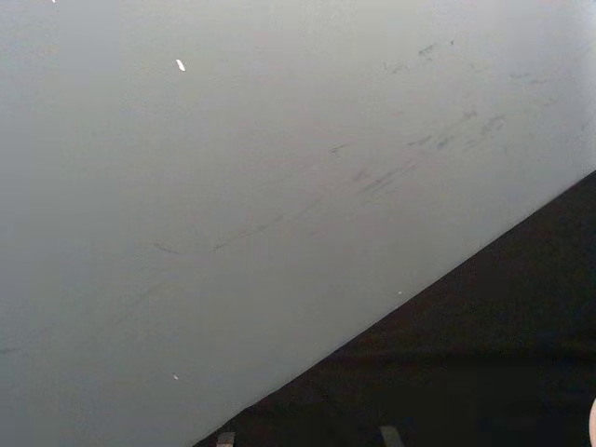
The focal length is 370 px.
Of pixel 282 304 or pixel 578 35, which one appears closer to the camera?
pixel 282 304

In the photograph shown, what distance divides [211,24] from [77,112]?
14.2 centimetres

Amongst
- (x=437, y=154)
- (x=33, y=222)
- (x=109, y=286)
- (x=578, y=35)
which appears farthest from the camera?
(x=578, y=35)

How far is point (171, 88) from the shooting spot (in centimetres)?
33.5

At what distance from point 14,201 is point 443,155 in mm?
453

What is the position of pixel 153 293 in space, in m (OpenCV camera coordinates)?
(-0.148, 0.077, 0.371)

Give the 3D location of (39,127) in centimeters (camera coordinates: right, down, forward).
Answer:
(-21.9, -7.7, 30.6)

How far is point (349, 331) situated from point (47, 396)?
331 mm

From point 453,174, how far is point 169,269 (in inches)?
14.13

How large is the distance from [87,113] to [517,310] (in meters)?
0.473

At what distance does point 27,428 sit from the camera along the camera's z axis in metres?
0.358

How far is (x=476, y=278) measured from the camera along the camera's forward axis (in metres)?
0.439

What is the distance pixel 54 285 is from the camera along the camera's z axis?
0.337m

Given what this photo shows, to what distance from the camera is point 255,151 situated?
14.76 inches

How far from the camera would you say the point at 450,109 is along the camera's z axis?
0.444m

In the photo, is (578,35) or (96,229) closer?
(96,229)

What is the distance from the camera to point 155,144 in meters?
0.341

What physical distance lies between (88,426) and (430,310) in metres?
0.388

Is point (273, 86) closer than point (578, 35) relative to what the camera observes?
Yes

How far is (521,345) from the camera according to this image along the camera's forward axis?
14.70 inches

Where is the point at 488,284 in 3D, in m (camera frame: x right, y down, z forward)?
(0.223, 0.079, 0.430)

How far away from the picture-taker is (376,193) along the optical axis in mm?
435

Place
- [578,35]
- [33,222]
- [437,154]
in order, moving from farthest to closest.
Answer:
1. [578,35]
2. [437,154]
3. [33,222]
